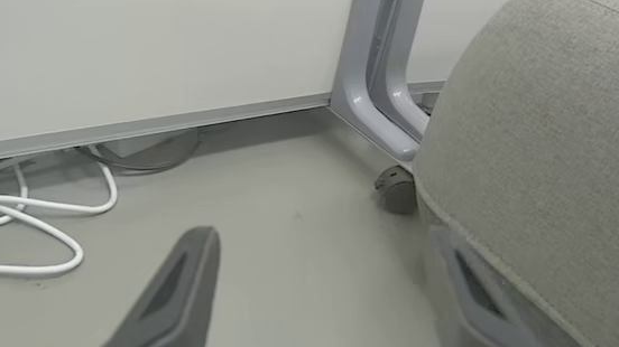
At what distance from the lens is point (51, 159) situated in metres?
0.650

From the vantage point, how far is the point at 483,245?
460 mm

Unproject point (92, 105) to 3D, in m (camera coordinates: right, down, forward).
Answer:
(-0.220, -0.069, 0.576)

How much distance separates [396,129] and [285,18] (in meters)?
0.201

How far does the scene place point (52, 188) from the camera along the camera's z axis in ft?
2.015

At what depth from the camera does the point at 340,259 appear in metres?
0.605

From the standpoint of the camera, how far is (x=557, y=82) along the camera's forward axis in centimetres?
38.8

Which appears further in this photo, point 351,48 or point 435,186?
point 351,48

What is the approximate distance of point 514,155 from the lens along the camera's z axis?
0.423 m

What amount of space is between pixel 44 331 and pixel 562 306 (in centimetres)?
42.9

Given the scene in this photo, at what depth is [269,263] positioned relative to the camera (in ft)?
1.911

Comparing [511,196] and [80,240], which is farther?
[80,240]

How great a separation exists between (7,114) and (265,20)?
28.1cm

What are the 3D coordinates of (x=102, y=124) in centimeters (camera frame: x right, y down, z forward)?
(-21.7, -5.1, 59.4)

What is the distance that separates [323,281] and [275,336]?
0.089 m

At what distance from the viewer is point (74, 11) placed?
20.12 inches

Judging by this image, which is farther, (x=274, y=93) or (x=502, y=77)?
(x=274, y=93)
